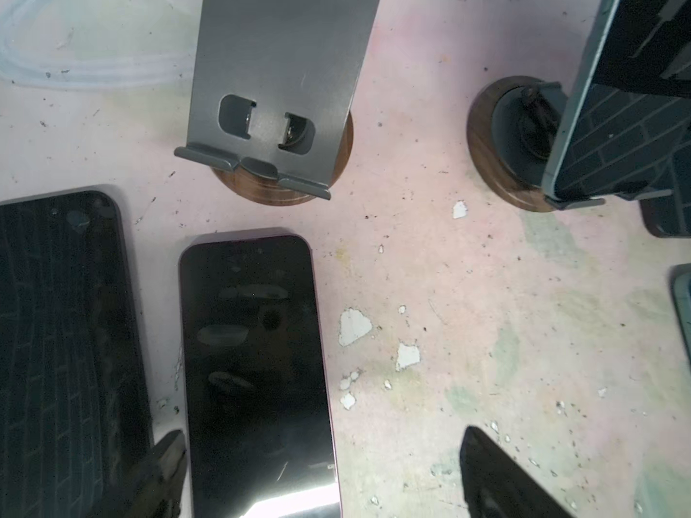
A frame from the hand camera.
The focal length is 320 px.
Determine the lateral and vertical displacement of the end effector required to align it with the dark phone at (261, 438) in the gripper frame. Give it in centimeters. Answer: left: 3 centimeters; down: 6 centimeters
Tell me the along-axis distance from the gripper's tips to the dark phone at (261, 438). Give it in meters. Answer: about 0.05 meters
